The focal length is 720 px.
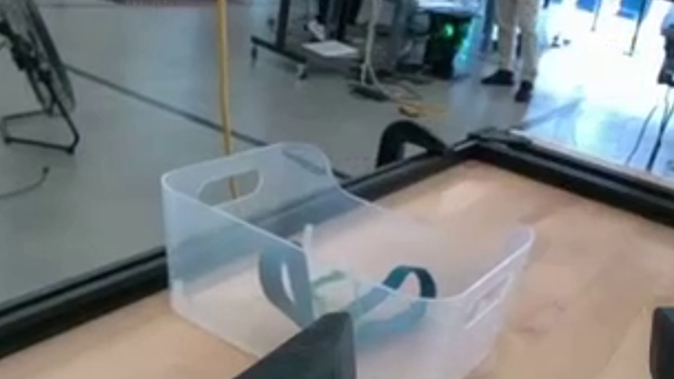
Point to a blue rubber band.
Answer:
(364, 298)

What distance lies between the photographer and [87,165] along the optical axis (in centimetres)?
282.1

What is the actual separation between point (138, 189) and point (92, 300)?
7.652ft

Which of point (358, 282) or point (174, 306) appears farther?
point (174, 306)

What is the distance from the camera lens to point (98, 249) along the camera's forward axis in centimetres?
223.8

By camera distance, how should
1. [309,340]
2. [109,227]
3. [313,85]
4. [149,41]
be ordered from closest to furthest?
[309,340] < [109,227] < [313,85] < [149,41]

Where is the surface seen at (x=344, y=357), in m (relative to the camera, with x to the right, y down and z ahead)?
(0.001, 0.022, 0.095)

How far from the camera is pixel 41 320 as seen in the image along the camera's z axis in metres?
0.401

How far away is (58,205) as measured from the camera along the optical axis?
2478 millimetres

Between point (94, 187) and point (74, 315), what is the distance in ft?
7.685

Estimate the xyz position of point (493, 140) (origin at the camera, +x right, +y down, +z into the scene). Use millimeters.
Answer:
(187, -58, 839)

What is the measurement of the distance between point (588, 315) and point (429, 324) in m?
0.223

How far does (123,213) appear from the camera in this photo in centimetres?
247.5

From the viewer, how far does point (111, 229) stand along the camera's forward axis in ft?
7.736

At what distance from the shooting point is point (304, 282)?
0.346 m

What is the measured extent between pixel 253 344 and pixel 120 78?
375.1 centimetres

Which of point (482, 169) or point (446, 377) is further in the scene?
point (482, 169)

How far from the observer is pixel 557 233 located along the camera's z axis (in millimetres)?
640
